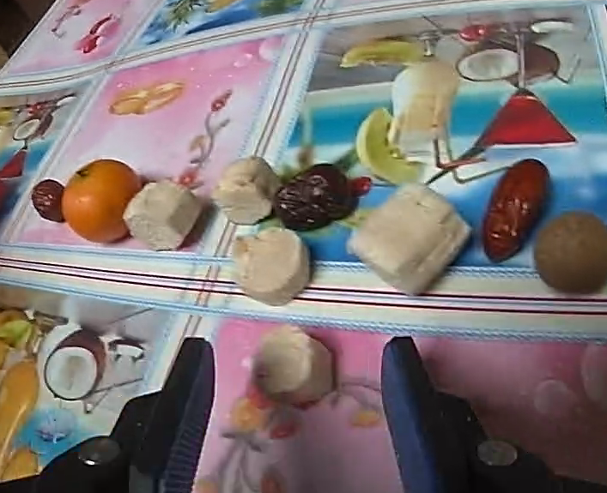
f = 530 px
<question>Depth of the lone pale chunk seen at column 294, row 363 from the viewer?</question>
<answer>Approximately 139 mm.</answer>
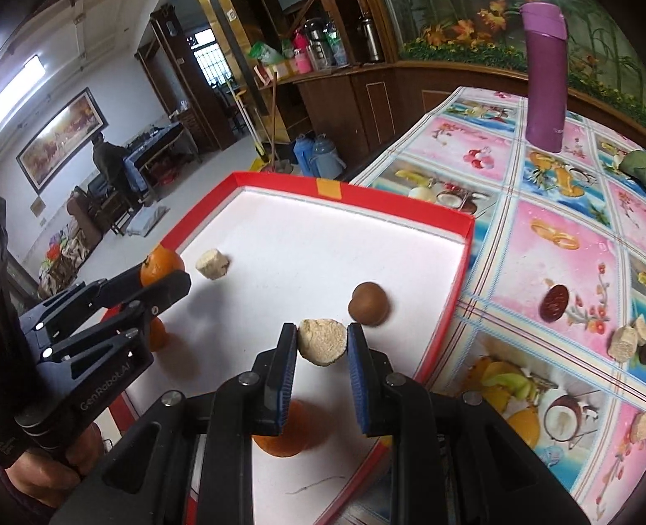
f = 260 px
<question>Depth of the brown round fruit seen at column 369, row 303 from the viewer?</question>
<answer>Approximately 142 mm.</answer>
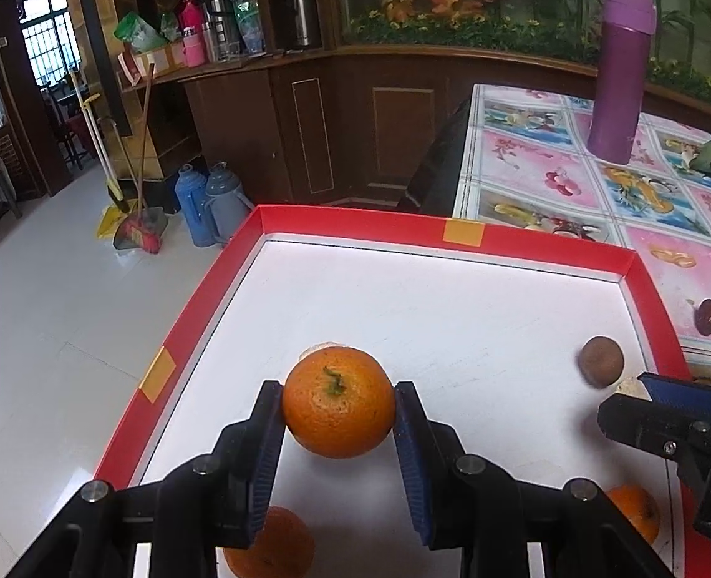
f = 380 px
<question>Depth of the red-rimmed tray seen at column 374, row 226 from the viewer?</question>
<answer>Approximately 243 mm.</answer>
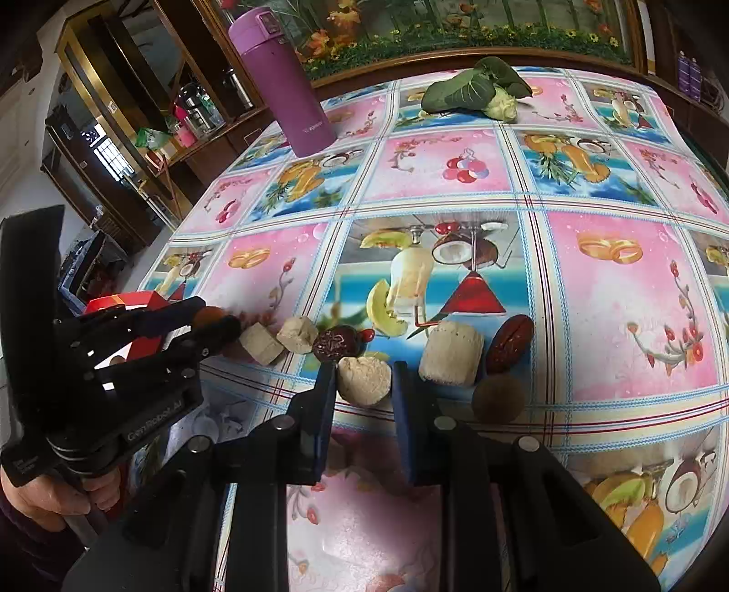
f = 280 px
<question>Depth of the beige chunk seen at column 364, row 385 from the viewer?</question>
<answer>Approximately 115 mm.</answer>
